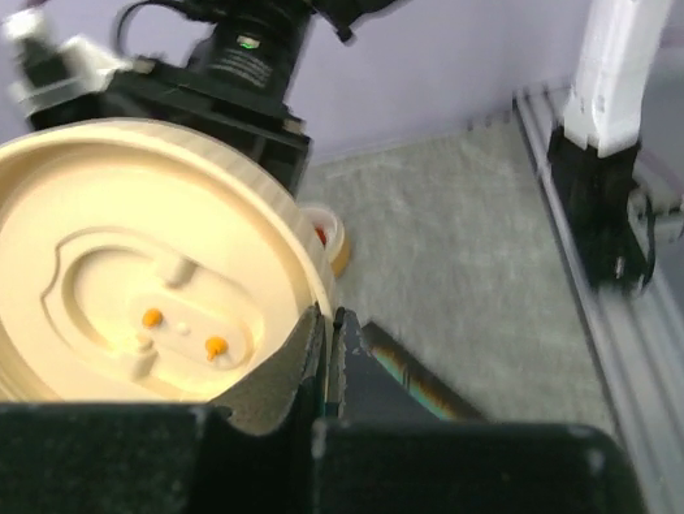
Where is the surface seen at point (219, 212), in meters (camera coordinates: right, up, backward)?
(-0.033, 0.012, -0.137)

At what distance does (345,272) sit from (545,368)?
286 millimetres

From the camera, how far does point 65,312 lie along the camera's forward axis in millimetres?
156

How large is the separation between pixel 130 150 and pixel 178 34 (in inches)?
28.31

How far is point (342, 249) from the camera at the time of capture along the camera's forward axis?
68.7cm

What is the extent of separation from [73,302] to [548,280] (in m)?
0.551

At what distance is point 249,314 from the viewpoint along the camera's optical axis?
154mm

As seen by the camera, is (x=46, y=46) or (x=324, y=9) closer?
(x=46, y=46)

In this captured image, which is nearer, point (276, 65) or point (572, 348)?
point (276, 65)

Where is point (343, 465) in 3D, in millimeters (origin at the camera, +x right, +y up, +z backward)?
(0, -13, -31)

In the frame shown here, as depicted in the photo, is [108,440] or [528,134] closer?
[108,440]

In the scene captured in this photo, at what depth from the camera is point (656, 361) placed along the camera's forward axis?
0.503m

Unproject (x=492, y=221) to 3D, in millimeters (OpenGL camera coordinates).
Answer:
(202, 47, -680)

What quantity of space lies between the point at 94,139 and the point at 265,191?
0.140 feet

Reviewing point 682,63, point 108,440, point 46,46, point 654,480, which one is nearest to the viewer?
point 108,440

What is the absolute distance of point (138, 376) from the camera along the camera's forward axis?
16.4 centimetres

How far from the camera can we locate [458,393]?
0.524 m

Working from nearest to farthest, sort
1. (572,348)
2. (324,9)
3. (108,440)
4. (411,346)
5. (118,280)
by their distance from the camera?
(108,440) → (118,280) → (324,9) → (572,348) → (411,346)

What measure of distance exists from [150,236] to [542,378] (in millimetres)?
487

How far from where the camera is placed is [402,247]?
0.696 meters

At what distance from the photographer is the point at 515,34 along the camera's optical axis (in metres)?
0.742

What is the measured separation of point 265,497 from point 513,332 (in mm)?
559

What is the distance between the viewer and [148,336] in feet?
0.525
